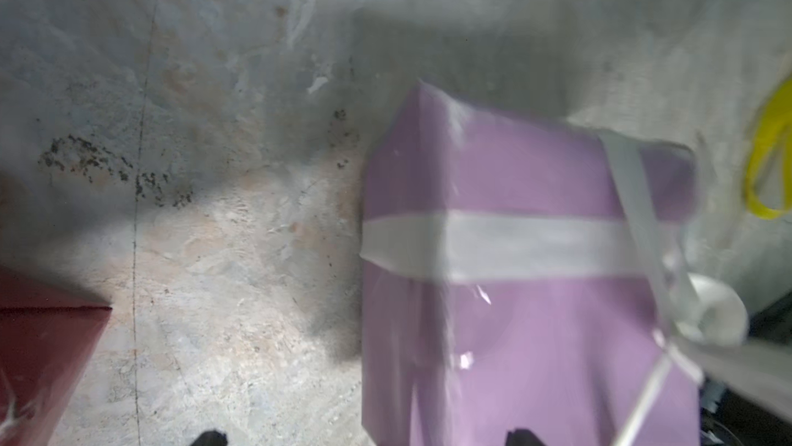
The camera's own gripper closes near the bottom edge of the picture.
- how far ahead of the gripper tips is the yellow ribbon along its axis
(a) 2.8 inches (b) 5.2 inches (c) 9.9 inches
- (c) 9.9 inches
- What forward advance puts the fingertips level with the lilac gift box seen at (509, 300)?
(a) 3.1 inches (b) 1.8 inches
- (b) 1.8 inches
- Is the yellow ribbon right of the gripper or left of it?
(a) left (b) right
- (b) right
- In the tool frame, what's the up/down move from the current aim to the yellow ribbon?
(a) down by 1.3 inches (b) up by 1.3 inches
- (b) up by 1.3 inches
